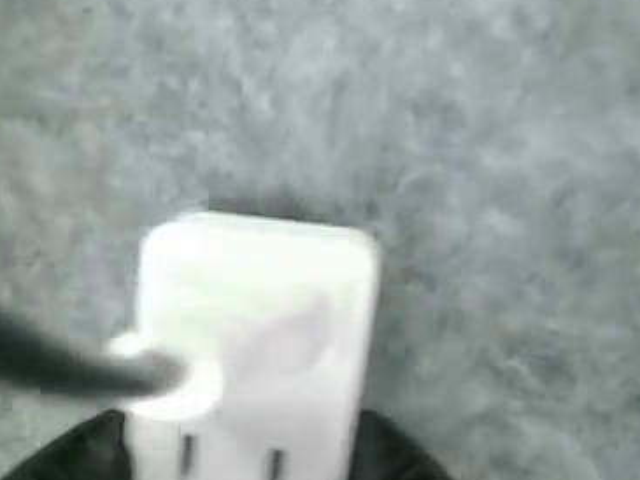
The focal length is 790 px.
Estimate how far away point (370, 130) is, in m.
0.116
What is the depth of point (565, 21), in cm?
11.2
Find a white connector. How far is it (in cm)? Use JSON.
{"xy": [265, 302], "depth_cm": 10.3}
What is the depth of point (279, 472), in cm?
11.0
